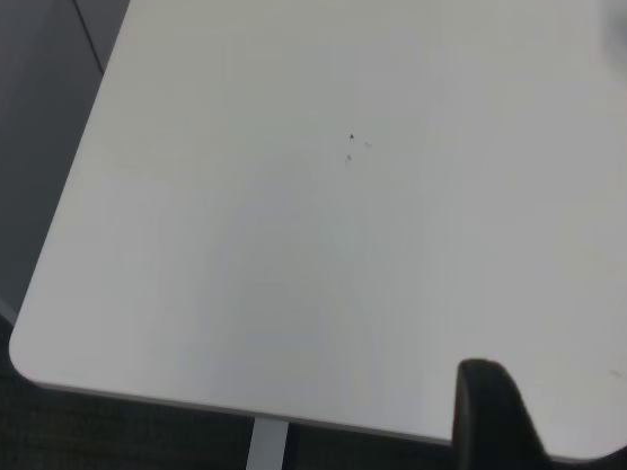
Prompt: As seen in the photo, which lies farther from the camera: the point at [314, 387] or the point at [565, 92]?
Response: The point at [565, 92]

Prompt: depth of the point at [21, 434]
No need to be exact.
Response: Around 126cm

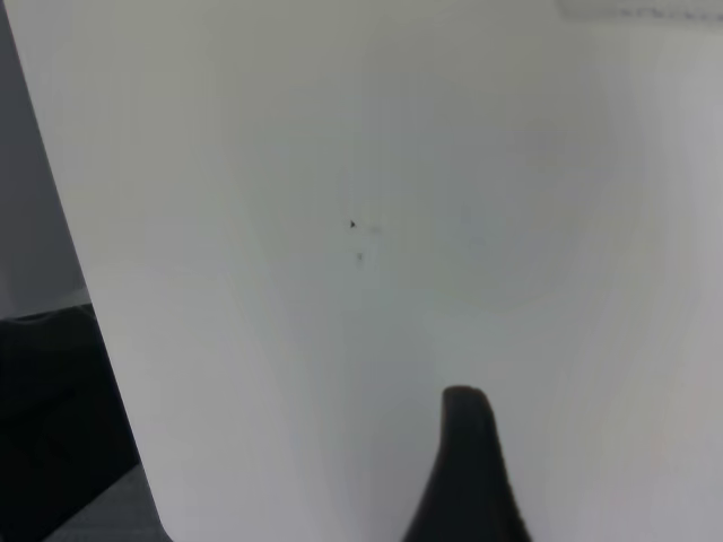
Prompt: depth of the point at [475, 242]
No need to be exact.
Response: Around 41cm

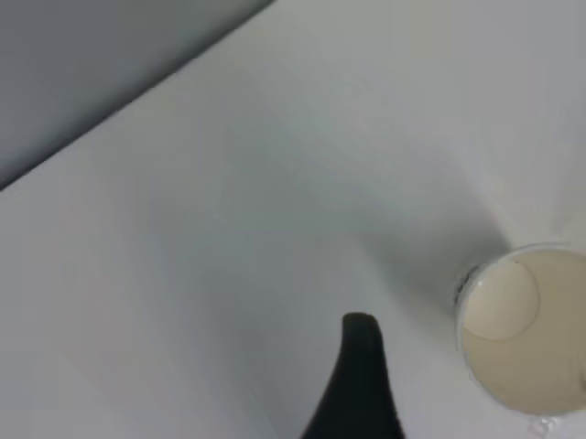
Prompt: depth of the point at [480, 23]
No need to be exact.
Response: Around 40cm

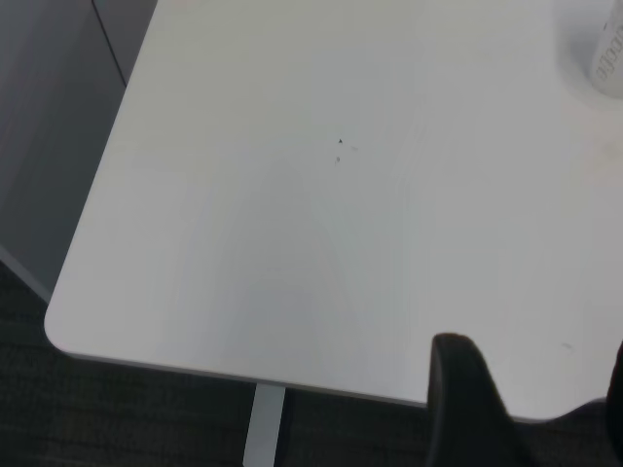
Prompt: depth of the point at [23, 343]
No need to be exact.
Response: Around 131cm

